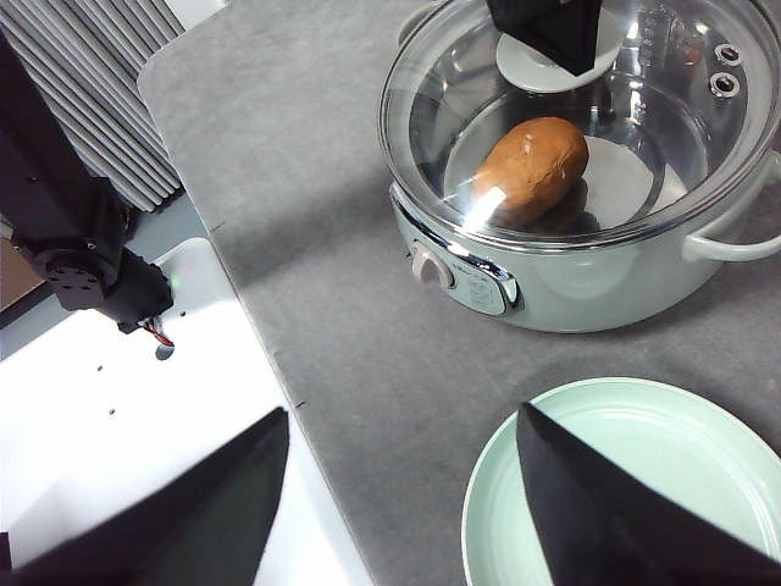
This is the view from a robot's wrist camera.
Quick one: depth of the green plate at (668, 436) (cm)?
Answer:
around 36.2 cm
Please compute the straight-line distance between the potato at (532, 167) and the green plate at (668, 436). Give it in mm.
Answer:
around 197 mm
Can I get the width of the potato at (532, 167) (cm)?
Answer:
around 8.0 cm
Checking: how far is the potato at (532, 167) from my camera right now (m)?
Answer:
around 0.371 m
